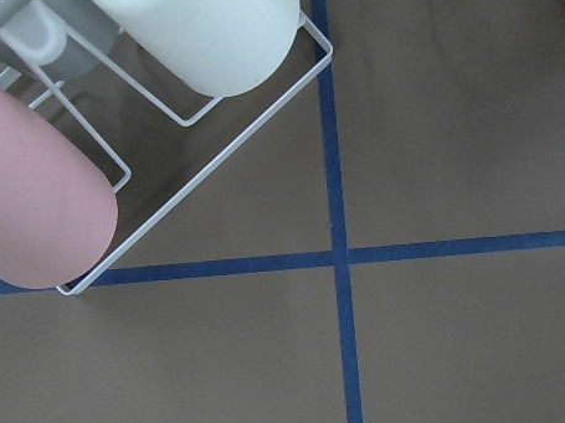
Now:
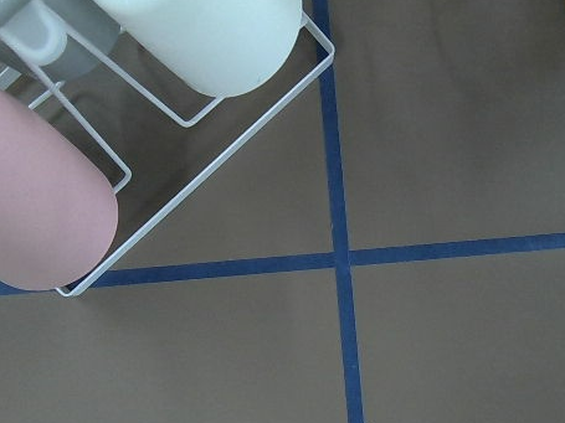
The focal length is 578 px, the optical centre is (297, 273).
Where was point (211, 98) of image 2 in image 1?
[210, 98]
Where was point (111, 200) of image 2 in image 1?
[110, 199]
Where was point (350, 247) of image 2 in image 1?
[349, 245]
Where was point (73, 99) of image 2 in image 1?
[73, 99]
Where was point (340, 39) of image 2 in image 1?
[339, 38]
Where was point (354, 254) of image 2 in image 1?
[353, 253]
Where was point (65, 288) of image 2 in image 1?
[65, 286]
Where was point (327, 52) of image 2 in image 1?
[325, 52]
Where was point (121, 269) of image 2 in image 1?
[120, 268]
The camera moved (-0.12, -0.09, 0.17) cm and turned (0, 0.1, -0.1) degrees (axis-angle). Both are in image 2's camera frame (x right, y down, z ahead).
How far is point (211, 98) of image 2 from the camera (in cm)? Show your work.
Match in image 1: (210, 98)
Lens distortion: small
With the camera's turn undone = (210, 98) rotated by (0, -0.1, 0.1) degrees = (209, 98)
Shift in x = 209 − 211 = -2 px, too small to triangulate
Estimated depth ≈ 36.6 cm
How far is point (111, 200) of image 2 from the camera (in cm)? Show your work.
Match in image 1: (110, 199)
Lens distortion: small
With the camera's turn undone = (110, 199) rotated by (0, -0.1, 0.1) degrees = (109, 199)
Shift in x = 109 − 111 = -2 px, too small to triangulate
Estimated depth ≈ 30.0 cm
